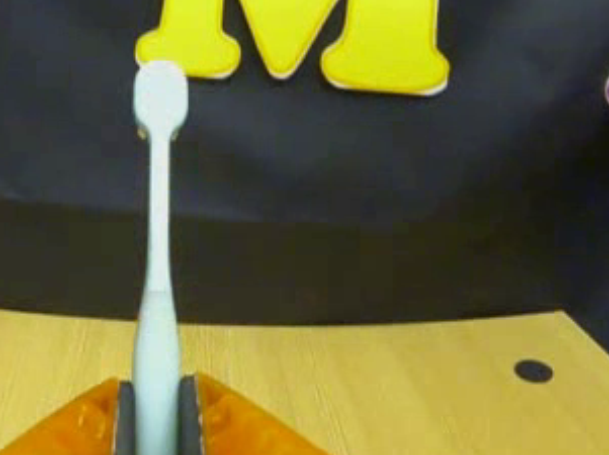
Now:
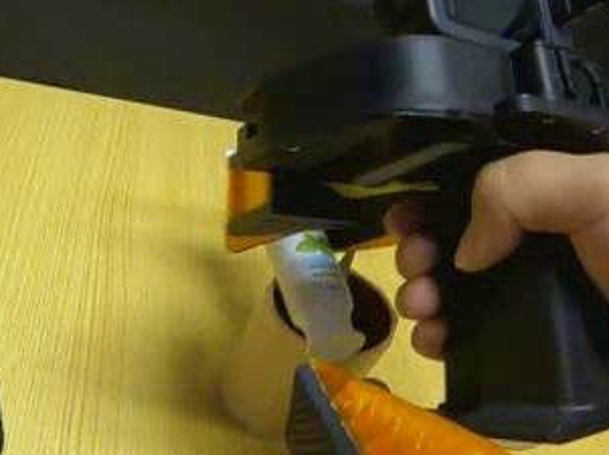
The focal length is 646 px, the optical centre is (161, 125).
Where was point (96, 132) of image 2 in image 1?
[64, 349]
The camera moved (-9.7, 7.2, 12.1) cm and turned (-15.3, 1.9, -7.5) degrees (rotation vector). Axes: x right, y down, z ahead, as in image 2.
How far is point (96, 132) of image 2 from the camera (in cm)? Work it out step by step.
In image 1: (64, 349)
Lens distortion: too large to triangulate
Depth by eye ≈ 61.2 cm
